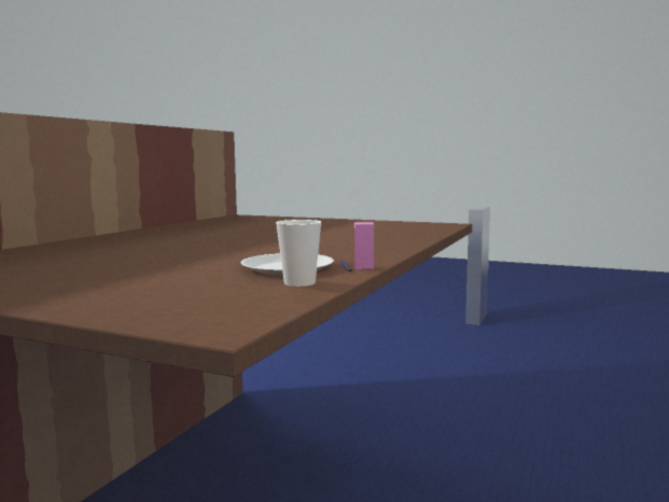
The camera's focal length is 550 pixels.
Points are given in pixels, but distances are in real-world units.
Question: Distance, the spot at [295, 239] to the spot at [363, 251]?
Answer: Roughly 19 centimetres

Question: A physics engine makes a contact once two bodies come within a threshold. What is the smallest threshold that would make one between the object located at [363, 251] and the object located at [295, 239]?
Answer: Roughly 11 centimetres

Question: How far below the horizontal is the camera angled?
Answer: Roughly 9 degrees

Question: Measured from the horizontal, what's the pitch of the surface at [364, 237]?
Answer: Roughly 90 degrees

